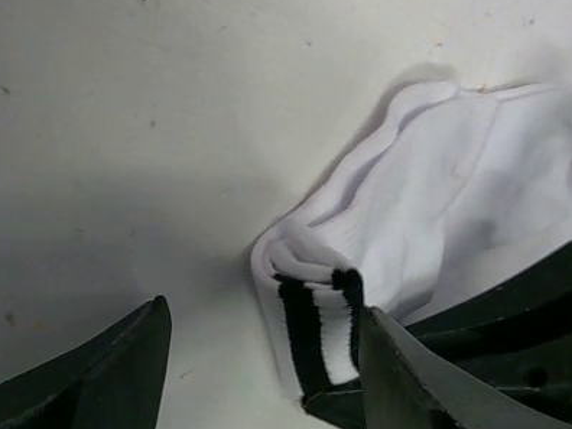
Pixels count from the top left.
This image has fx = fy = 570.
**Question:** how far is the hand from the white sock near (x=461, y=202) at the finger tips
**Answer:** about 14.7 centimetres

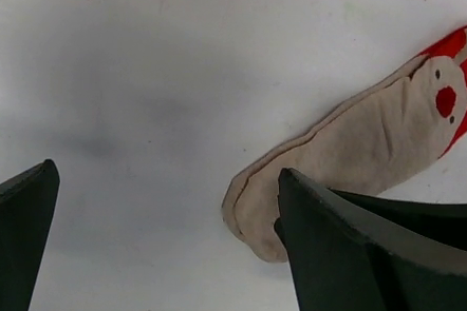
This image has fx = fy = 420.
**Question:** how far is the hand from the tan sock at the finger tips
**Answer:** about 20.8 centimetres

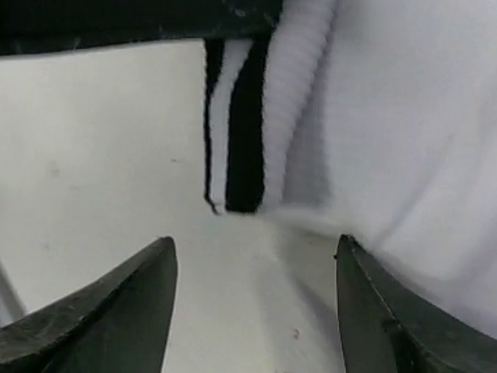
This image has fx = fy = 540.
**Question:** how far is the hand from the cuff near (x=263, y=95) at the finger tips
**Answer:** about 4.4 centimetres

